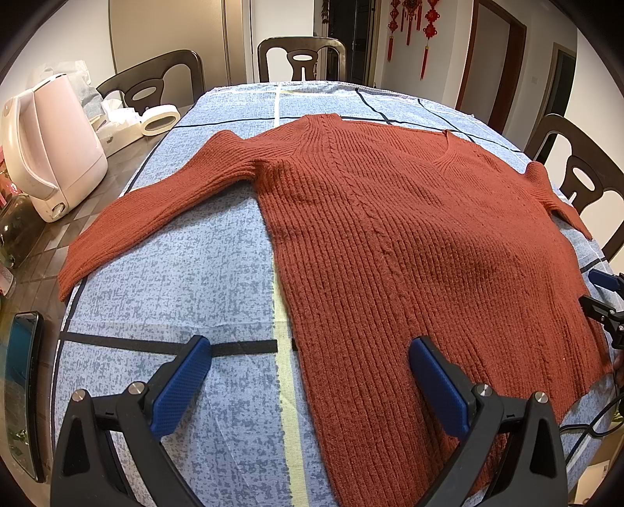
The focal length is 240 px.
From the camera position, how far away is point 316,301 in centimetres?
11.4

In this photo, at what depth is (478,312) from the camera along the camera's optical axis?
107 millimetres

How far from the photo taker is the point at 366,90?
353 mm

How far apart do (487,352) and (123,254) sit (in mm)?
245

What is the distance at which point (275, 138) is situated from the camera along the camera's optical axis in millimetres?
201

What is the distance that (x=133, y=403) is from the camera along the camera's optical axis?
5.5 centimetres

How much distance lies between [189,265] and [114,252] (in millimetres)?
77

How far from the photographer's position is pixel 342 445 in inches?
3.19

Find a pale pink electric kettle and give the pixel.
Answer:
[51, 144]

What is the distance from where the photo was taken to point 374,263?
0.121 m

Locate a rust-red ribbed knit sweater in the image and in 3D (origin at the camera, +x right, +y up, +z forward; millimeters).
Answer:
[410,241], at (56, 15, 124)

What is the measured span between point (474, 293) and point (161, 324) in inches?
6.97

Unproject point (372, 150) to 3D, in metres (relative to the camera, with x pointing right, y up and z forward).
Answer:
(0.054, 0.101, 0.182)

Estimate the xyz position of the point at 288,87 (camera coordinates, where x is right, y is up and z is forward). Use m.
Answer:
(-0.037, 0.326, 0.341)

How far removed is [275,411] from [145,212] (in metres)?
0.174

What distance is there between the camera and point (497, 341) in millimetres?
96

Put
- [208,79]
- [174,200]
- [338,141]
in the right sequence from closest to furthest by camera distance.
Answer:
1. [174,200]
2. [338,141]
3. [208,79]

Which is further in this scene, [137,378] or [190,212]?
[190,212]

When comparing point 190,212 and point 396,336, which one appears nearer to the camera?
point 396,336
